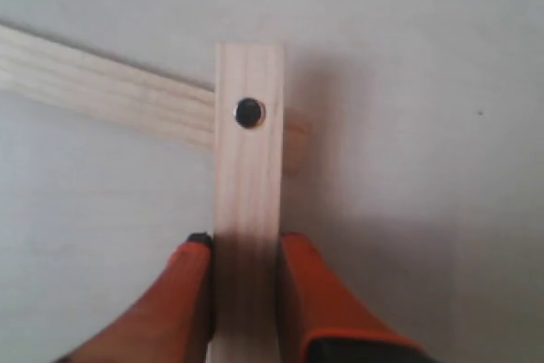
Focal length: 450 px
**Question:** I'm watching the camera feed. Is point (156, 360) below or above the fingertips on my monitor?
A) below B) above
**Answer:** A

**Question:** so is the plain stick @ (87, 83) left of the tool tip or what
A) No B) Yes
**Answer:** B

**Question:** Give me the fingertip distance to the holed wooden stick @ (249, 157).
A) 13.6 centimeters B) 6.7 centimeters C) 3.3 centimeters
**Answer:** C

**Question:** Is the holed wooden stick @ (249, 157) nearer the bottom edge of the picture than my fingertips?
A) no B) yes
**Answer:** A

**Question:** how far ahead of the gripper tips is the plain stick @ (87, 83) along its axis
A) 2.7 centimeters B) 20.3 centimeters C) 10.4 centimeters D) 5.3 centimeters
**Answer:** A

